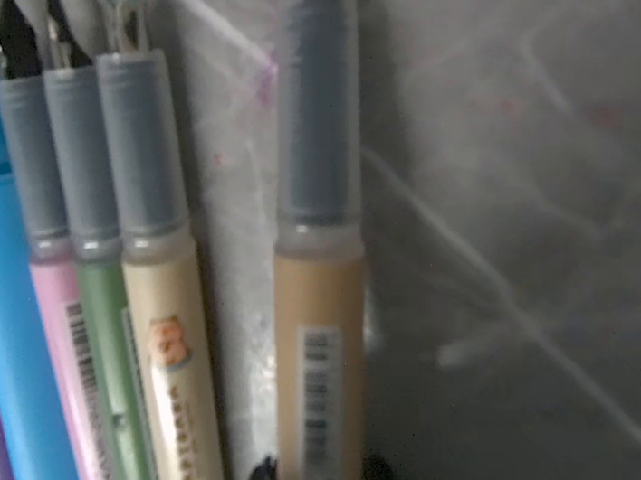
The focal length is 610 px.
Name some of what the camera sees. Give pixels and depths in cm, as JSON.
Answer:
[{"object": "tan uncapped pen", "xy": [318, 299], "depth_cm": 7.7}]

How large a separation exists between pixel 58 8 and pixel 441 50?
0.201 ft

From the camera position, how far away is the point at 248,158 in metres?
0.10

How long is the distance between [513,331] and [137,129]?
0.06 meters

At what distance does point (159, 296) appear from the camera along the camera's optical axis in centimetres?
9.9

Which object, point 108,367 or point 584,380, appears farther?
point 108,367

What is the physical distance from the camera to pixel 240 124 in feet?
0.31

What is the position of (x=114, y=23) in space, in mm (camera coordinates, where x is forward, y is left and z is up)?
(88, 31, 31)

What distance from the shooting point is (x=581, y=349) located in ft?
0.27

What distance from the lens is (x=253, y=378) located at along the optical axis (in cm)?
11.0

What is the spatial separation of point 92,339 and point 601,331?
0.08m

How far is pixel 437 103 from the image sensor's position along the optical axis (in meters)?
0.08

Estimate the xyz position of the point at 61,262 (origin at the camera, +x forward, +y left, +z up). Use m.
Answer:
(0.108, 0.046, -0.003)

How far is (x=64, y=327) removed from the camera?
113mm

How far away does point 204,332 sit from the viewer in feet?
0.35
